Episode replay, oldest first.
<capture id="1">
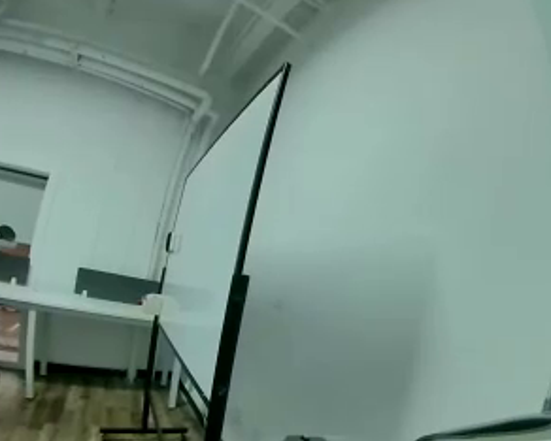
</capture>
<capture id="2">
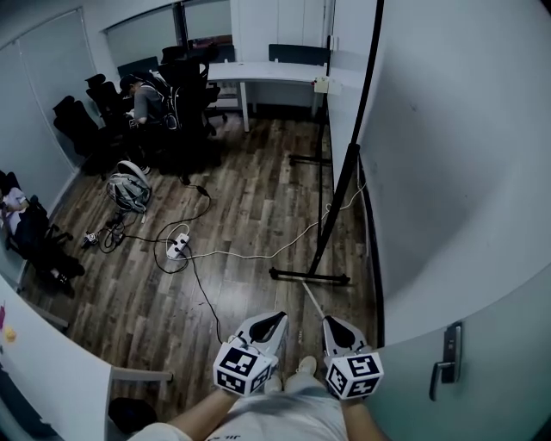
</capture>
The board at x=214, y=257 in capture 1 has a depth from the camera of three feet.
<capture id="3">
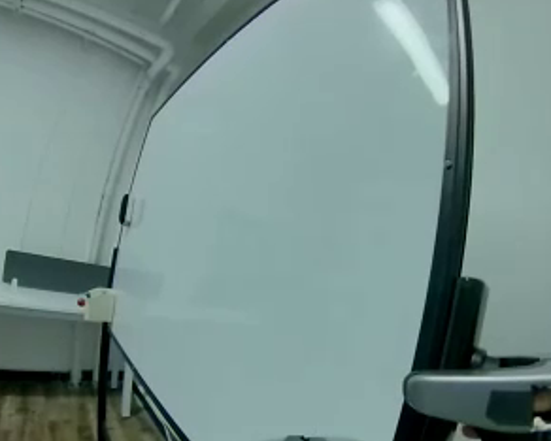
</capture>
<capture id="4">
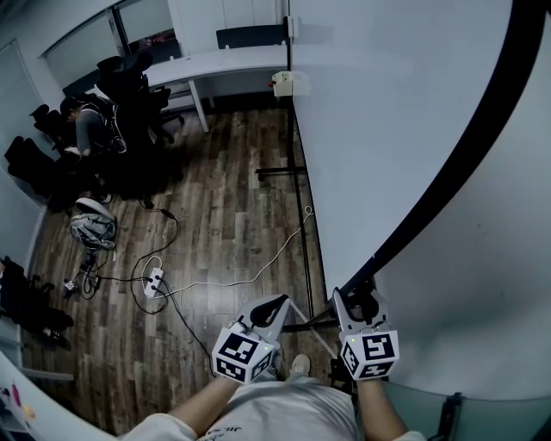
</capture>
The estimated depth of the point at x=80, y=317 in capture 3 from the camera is five feet.
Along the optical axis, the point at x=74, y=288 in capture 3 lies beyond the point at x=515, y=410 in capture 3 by six feet.
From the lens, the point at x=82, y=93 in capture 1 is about nine feet away.
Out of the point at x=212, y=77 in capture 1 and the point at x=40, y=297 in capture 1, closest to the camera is the point at x=40, y=297 in capture 1.
